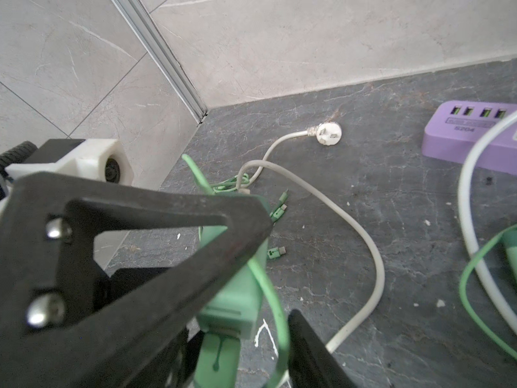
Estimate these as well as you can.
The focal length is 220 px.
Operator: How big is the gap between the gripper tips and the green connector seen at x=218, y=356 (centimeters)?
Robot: 2
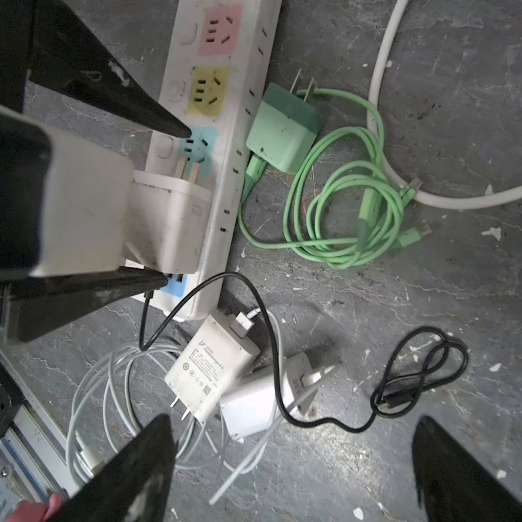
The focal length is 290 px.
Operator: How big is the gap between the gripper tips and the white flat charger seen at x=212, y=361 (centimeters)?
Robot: 13
